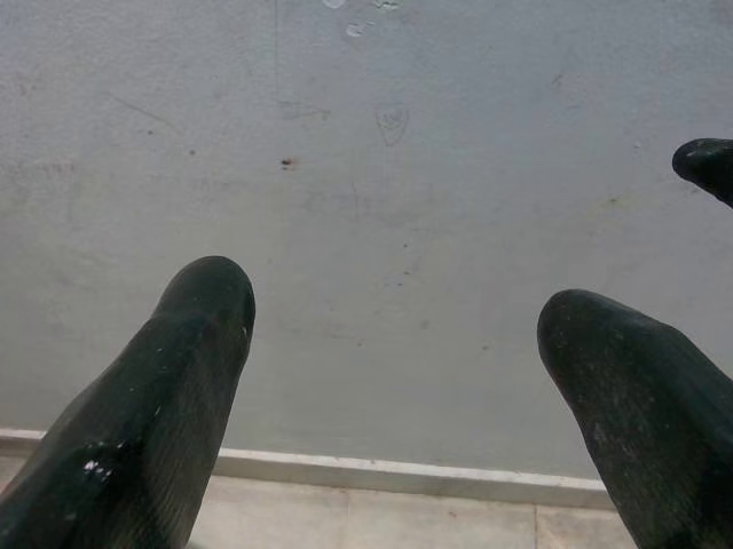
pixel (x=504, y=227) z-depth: 0.499m
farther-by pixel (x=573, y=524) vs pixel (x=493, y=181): 0.409m
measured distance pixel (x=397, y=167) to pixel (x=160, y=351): 0.413m
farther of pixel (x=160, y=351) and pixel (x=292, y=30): Pixel (x=292, y=30)
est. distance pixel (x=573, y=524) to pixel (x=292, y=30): 0.950m
